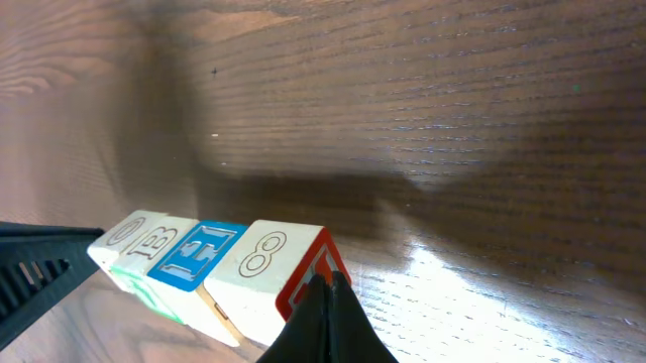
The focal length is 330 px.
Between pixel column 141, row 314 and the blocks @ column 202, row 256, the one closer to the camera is the blocks @ column 202, row 256.
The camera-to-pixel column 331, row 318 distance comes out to 0.070 m.
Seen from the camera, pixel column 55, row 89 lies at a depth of 0.340 m.
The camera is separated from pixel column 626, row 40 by 0.083 m.
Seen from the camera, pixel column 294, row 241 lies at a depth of 0.103 m.
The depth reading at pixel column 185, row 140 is 0.201 m.
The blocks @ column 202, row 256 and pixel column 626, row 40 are 0.137 m apart.
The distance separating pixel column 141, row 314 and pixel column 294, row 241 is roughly 0.210 m.
